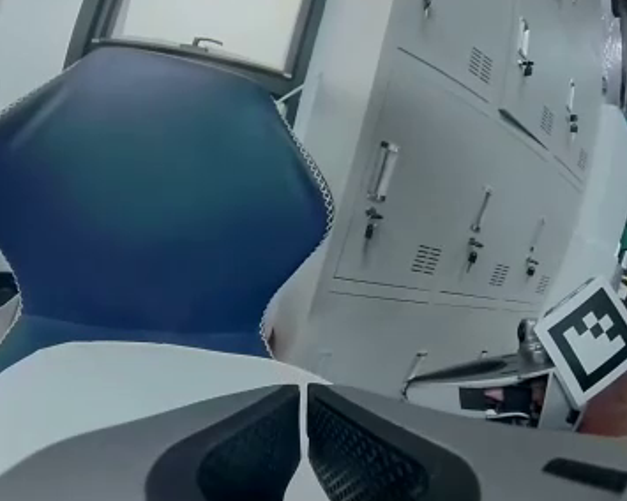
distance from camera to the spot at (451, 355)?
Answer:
73.3 cm.
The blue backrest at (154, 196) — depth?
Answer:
30.2 cm.
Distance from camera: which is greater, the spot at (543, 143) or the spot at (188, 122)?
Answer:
The spot at (543, 143).
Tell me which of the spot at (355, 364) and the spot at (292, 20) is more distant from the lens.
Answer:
The spot at (292, 20).
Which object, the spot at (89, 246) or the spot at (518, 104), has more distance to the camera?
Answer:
The spot at (518, 104).
